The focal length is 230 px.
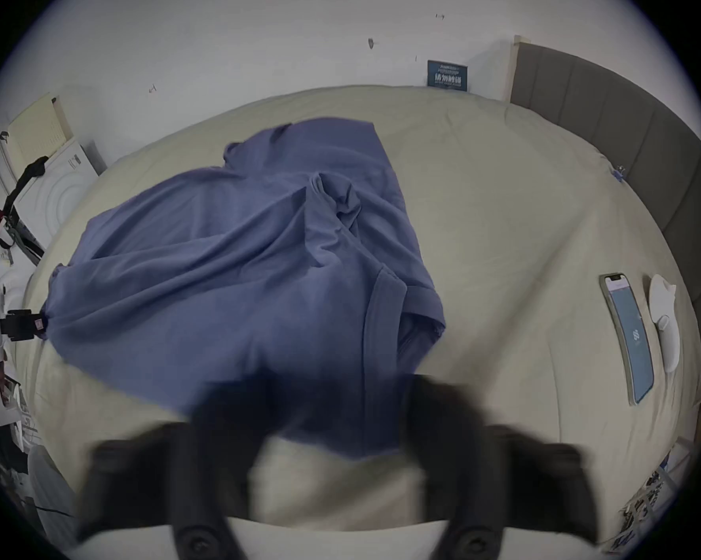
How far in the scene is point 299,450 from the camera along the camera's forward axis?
0.362ft

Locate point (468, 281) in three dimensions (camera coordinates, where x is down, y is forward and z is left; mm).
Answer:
(1, 147, -84)

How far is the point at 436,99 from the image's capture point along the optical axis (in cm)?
43.4

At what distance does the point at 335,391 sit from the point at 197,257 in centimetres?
19.9

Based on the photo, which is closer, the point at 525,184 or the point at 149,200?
the point at 525,184

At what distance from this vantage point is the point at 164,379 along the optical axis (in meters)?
0.151

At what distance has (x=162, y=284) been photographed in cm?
19.5

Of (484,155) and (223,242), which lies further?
(484,155)

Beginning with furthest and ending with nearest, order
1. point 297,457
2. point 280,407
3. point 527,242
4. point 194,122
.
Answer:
1. point 194,122
2. point 527,242
3. point 280,407
4. point 297,457

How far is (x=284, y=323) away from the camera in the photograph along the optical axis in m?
0.168

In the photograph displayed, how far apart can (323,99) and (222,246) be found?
19.92 inches

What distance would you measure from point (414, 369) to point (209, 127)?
76.2cm

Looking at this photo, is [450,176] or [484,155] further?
[484,155]

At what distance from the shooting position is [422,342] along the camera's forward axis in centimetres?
12.6

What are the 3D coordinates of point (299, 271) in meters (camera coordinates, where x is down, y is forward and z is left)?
(-0.008, 0.204, 0.047)

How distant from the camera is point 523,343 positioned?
0.388 ft

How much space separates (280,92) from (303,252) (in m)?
0.870

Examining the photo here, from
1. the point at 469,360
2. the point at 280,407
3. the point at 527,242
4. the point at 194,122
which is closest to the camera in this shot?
the point at 469,360

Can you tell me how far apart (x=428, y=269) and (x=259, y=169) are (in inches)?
8.12

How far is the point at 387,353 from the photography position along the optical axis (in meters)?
0.150

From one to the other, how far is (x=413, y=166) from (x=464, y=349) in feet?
0.652

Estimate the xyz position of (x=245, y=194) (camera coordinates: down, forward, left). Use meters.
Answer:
(-0.089, 0.205, 0.108)

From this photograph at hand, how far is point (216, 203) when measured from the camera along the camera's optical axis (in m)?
0.206
